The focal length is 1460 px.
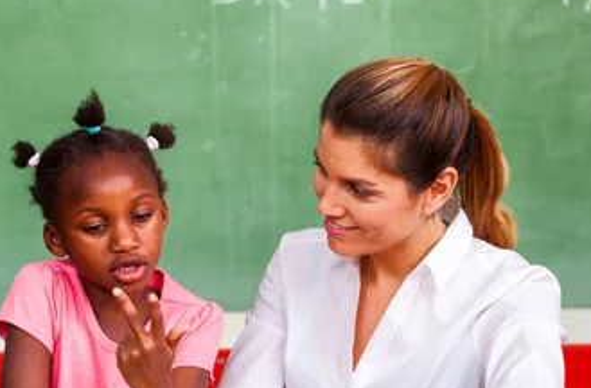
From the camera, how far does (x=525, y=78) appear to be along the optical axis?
10.8 ft

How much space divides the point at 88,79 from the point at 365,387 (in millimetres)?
1165

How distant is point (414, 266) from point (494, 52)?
0.97m

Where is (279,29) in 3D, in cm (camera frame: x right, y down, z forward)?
(-4, -36, 324)

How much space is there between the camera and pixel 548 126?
3.29 meters

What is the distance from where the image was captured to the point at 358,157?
2298 mm

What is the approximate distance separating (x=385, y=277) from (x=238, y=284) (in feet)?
2.70

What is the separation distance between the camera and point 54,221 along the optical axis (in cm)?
244

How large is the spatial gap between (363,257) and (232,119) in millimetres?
822

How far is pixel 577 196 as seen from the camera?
3296mm

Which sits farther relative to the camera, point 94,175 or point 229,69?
point 229,69

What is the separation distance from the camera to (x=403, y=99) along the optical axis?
7.56ft

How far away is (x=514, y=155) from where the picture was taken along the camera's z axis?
3.29 m

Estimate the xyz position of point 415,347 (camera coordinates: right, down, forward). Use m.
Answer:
(0.19, 0.25, 2.35)

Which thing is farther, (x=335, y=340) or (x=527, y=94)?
(x=527, y=94)

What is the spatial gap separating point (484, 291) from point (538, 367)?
201 mm

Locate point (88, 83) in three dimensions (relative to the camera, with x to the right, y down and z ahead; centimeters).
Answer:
(-45, -24, 322)

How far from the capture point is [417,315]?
7.77 ft

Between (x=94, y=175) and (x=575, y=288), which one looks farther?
(x=575, y=288)

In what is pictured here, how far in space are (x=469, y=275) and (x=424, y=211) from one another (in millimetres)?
127

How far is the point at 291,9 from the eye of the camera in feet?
10.6
